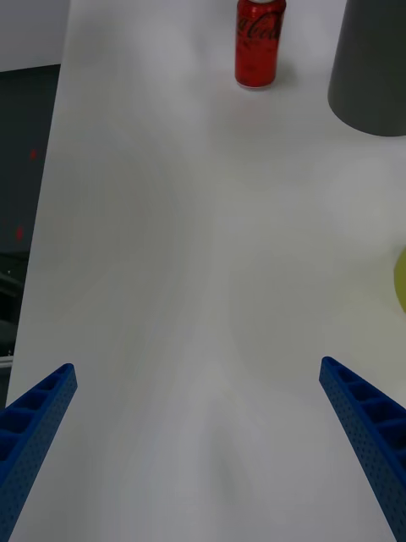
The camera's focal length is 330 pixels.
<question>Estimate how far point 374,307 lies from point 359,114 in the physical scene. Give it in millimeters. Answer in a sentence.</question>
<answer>Measured point to point, point 359,114 and point 374,307 are 274mm apart.</answer>
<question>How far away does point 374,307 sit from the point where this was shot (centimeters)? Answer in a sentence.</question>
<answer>Seen from the camera, point 374,307 lies at a depth of 35.2cm.</answer>
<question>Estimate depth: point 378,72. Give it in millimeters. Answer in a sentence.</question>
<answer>The camera sees point 378,72 at a depth of 393mm.</answer>
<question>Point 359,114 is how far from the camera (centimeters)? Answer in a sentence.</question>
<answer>Along the camera's viewing axis, point 359,114 is 45.0cm out.</answer>
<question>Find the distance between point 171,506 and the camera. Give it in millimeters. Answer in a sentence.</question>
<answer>The depth of point 171,506 is 271mm.</answer>
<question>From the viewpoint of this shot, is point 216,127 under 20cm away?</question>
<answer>no</answer>
